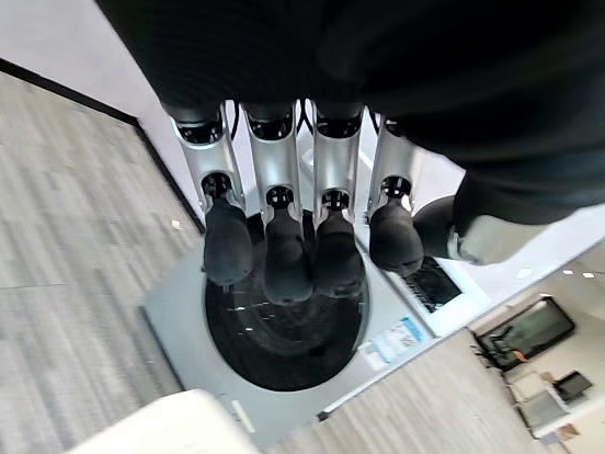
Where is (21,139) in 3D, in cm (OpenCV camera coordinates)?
(-92.6, -28.6, 116.8)

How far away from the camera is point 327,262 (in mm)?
108

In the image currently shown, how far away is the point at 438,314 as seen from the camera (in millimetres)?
699

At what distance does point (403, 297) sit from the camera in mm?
723

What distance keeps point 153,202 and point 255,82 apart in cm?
162.3

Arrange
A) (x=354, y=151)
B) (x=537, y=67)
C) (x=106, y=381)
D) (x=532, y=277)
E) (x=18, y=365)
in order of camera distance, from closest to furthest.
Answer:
1. (x=537, y=67)
2. (x=354, y=151)
3. (x=18, y=365)
4. (x=106, y=381)
5. (x=532, y=277)

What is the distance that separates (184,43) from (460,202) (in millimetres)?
77

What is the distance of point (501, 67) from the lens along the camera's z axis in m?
0.05

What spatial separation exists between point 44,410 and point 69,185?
77.1 cm

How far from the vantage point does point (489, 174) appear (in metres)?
0.07

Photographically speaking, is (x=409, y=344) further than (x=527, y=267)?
No

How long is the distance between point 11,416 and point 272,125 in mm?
861

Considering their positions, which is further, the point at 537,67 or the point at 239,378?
the point at 239,378

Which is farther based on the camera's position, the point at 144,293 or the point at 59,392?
the point at 144,293

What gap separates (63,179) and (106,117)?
0.65 meters

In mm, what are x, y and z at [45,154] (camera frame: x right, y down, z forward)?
(-878, -247, 1209)

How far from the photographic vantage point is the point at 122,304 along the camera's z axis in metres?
1.02

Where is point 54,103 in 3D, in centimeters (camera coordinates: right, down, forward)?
(-101.3, -50.2, 145.3)

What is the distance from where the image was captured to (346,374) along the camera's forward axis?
755 mm

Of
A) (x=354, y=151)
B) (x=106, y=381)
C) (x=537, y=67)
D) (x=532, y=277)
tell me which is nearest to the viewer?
(x=537, y=67)

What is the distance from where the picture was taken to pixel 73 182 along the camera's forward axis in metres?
1.23

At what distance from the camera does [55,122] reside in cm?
137.3

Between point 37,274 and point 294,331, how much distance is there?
0.68 meters
